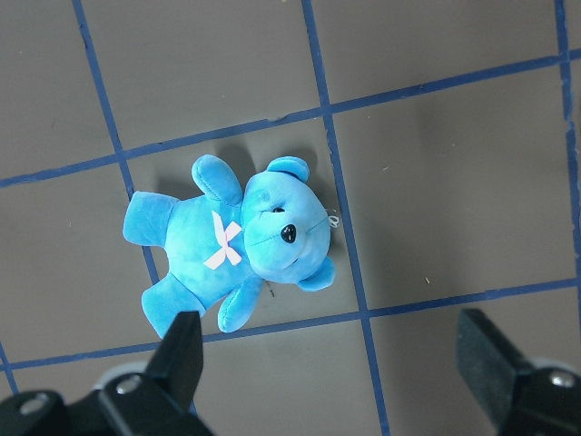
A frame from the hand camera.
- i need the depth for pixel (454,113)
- Somewhere near 43.4 centimeters.
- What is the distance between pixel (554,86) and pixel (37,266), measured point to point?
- ~61.0 centimeters
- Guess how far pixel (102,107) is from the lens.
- Maybe 47.0 centimeters.
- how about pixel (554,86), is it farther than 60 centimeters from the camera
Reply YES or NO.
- NO
